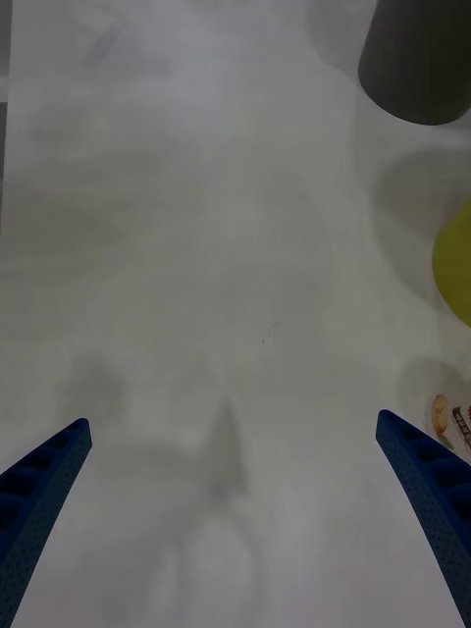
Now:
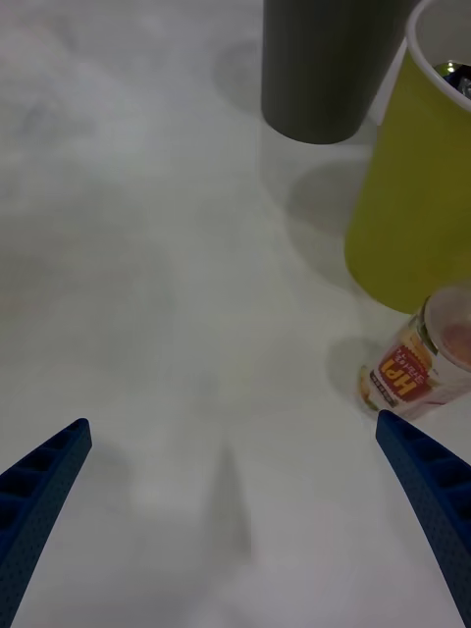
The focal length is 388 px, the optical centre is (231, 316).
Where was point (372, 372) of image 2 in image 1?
[457, 409]
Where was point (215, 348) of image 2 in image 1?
[280, 349]
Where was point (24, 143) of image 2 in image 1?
[91, 77]
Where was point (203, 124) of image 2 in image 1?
[292, 80]
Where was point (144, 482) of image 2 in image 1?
[192, 485]
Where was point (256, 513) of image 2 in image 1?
[305, 536]
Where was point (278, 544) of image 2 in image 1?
[323, 571]
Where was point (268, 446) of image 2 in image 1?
[325, 466]
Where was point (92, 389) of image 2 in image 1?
[146, 375]
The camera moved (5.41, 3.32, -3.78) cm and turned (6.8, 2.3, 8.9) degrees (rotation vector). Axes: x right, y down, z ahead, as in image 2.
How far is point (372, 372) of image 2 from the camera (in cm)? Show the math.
Same point in image 1: (457, 409)
Lens distortion: small
Corrected for the turn = (457, 409) rotated by (-6.8, -2.3, -8.9) degrees = (458, 421)
Disparity in x = 458 - 372 = 86 px
Pixels from centre = 458 - 231 = 227 px
Depth = (focal length * move right - pixels from centre * move ahead) / disparity = (388 * 5.41 - 227 * (-3.78)) / 86 = (2099.08 - (-858.06)) / 86 = 2957.14 / 86 = 34.4 cm
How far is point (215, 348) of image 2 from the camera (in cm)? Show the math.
Same point in image 1: (280, 349)
Lens distortion: small
Corrected for the turn = (280, 349) rotated by (-6.8, -2.3, -8.9) degrees = (273, 389)
Disparity in x = 273 - 215 = 58 px
Pixels from centre = 273 - 231 = 42 px
Depth = (focal length * move right - pixels from centre * move ahead) / disparity = (388 * 5.41 - 42 * (-3.78)) / 58 = (2099.08 - (-158.76)) / 58 = 2257.84 / 58 = 38.9 cm
